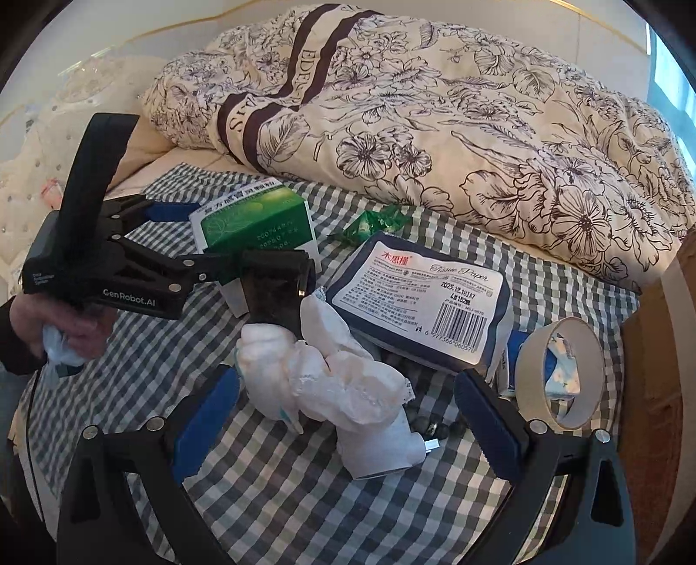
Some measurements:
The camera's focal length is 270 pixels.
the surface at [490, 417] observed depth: 8 cm
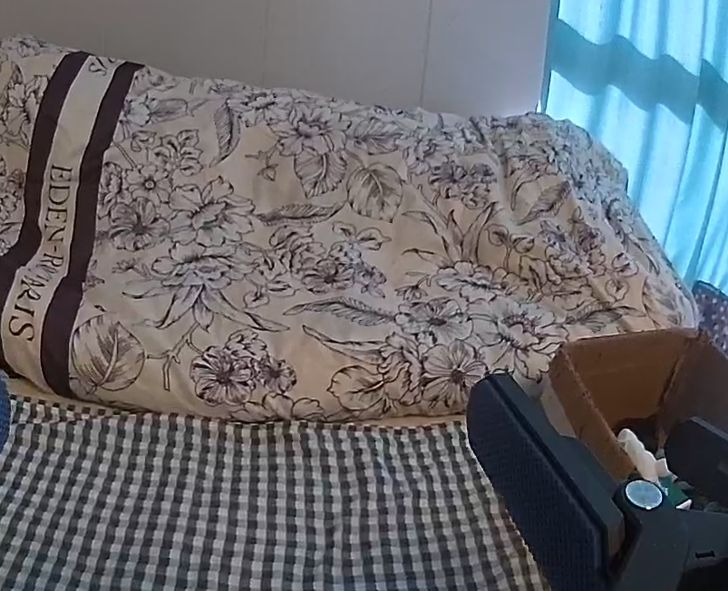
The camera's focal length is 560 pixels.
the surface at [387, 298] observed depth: 73 cm
